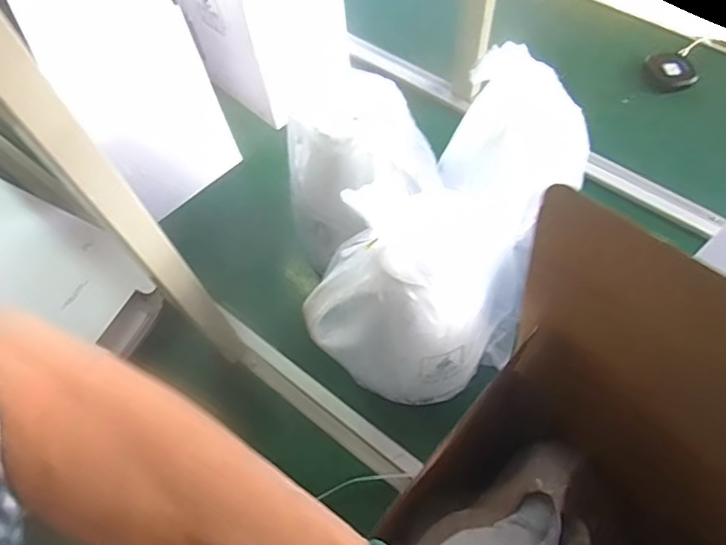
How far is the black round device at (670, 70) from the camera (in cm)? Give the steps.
Opposite edges: (643, 72), (696, 72)
Real size ≈ 8.5 cm
Size in pixels = 696 − 643 = 53 px
Focal length ≈ 540 px
Depth = focal length × real size ÷ size in pixels = 540 × 8.5 ÷ 53 = 86.6 cm
